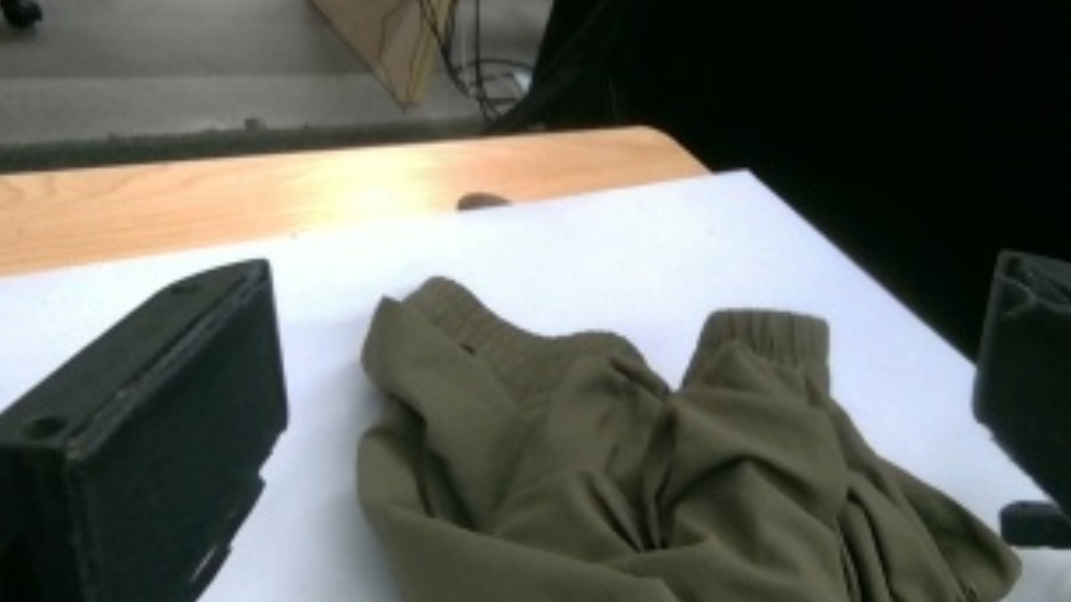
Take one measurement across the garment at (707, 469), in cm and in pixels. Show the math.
True size ≈ 18.1 cm
Endpoints: (358, 469), (897, 469)
Apparent size = 897 - 358 = 539 px
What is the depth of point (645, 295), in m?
0.462
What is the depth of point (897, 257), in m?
1.268
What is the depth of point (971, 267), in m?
1.170
